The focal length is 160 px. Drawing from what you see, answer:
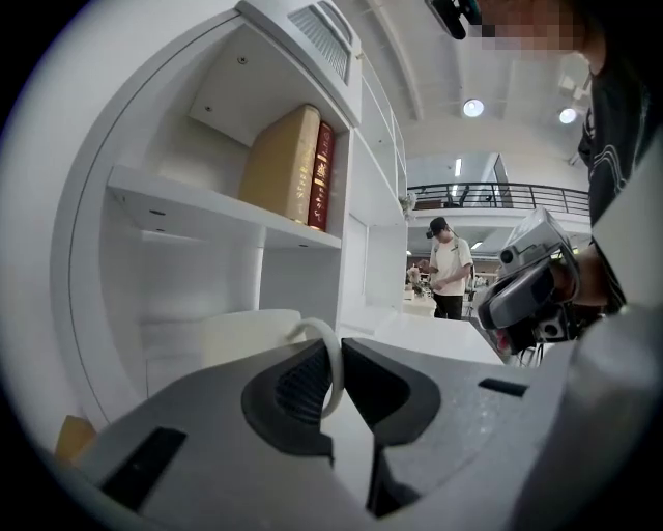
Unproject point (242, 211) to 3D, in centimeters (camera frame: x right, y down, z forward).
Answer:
(-7.4, -4.3, 11.4)

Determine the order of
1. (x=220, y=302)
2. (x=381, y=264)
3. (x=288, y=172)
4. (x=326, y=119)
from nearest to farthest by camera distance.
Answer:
1. (x=288, y=172)
2. (x=326, y=119)
3. (x=220, y=302)
4. (x=381, y=264)

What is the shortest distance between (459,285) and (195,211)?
1.802 metres

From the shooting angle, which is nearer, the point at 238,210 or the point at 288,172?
the point at 238,210

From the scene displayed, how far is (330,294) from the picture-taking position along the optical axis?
0.801ft

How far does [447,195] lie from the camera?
3.767 meters

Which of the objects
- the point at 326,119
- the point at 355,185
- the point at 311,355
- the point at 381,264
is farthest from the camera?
the point at 381,264

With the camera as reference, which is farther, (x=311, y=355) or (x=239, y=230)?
(x=239, y=230)

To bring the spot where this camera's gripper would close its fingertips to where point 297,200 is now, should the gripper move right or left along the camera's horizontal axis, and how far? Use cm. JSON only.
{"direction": "left", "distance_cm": 5.6}

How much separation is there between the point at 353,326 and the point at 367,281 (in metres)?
0.429

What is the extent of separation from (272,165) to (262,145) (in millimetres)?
78

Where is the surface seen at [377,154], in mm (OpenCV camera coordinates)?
(209, -522, 639)

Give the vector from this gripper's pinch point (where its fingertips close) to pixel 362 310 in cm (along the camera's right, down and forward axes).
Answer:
(13.9, 18.8, 66.9)

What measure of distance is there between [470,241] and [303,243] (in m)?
5.968

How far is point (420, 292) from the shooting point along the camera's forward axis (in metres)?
1.461

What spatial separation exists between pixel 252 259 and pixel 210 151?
0.869ft

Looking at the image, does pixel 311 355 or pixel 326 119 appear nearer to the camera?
pixel 311 355

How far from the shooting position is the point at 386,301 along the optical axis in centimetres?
87.3

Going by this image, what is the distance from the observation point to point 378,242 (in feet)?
3.004

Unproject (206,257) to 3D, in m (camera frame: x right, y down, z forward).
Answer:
(-0.261, -0.013, 0.271)

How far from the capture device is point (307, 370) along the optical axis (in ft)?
0.245

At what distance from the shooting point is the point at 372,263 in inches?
36.56

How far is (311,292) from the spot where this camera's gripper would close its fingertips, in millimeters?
161

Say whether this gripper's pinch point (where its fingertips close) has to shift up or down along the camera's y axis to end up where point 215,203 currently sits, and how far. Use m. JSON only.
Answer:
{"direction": "up", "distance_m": 0.098}

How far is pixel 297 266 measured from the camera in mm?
285

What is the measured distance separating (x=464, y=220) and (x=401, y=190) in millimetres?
4029

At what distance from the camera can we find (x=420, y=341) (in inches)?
17.76
